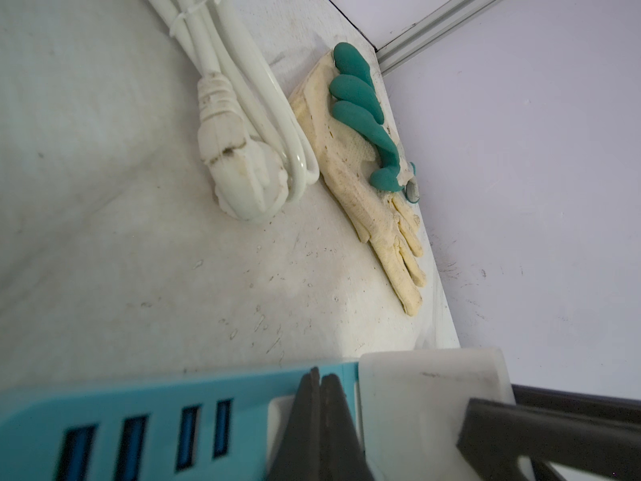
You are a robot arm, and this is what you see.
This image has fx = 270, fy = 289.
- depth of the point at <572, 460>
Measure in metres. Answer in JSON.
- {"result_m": 0.073}
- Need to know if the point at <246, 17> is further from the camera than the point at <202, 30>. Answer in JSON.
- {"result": true}
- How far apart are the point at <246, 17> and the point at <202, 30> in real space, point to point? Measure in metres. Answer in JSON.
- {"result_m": 0.088}
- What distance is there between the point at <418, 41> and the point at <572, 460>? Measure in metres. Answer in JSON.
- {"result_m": 0.520}
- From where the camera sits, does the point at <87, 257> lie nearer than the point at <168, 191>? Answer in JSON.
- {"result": true}
